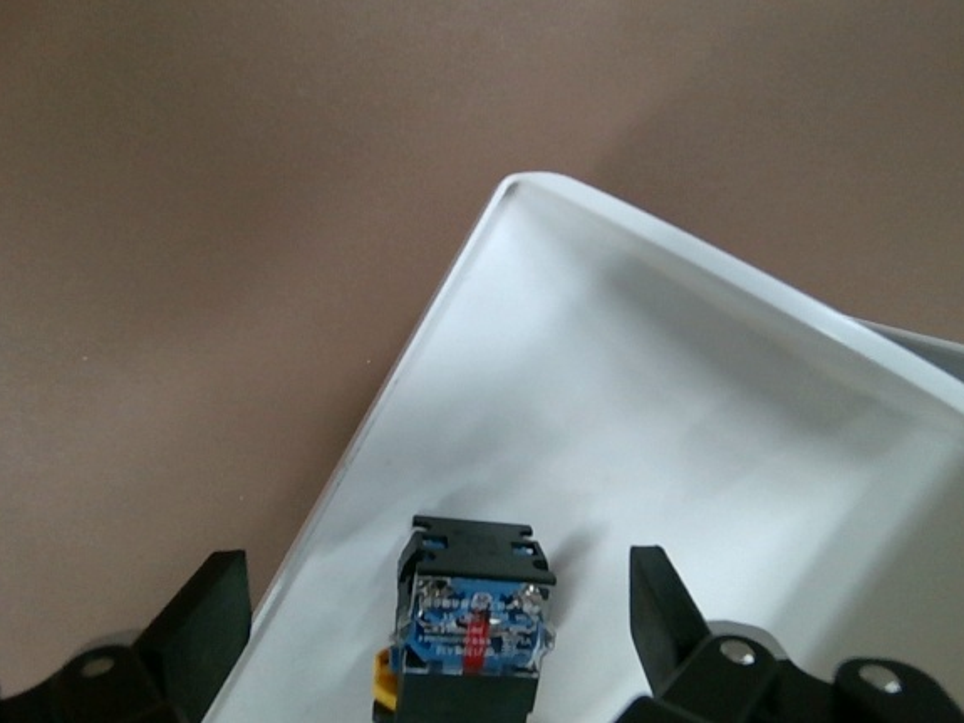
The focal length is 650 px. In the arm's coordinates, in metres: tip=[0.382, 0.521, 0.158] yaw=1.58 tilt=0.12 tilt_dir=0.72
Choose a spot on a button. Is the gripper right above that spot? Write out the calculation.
Button: at (473, 624)
Going straight down, the gripper lands at: (439, 559)
Offset right in the image ≈ 0.007 m
Offset up in the image ≈ -0.005 m
Image right, in the arm's axes = (cos(yaw), sin(yaw)) = (cos(1.58), sin(1.58)) = (-0.009, 1.000)
Image up, in the arm's axes = (-sin(yaw), cos(yaw)) = (-1.000, -0.009)
Move = offset right × image right + offset up × image up = 0.007 × (-0.009, 1.000) + (-0.005) × (-1.000, -0.009) = (0.005, 0.007) m
New position = tip + move = (0.382, 0.521) + (0.005, 0.007) = (0.387, 0.528) m
Distance to move = √(0.005² + 0.007²) = 0.009 m
Lined up (within 0.02 m)? 0.009 < 0.02, so yes
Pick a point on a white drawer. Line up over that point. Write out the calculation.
White drawer: at (731, 423)
Going straight down, the gripper lands at: (439, 559)
Offset right in the image ≈ 0.079 m
Offset up in the image ≈ 0.029 m
Image right, in the arm's axes = (cos(yaw), sin(yaw)) = (cos(1.58), sin(1.58)) = (-0.009, 1.000)
Image up, in the arm's axes = (-sin(yaw), cos(yaw)) = (-1.000, -0.009)
Move = offset right × image right + offset up × image up = 0.079 × (-0.009, 1.000) + 0.029 × (-1.000, -0.009) = (-0.030, 0.079) m
New position = tip + move = (0.382, 0.521) + (-0.030, 0.079) = (0.352, 0.600) m
Distance to move = √((-0.030)² + 0.079²) = 0.085 m
Lined up to begin with (within 0.02 m)? 0.085 ≥ 0.02, so no
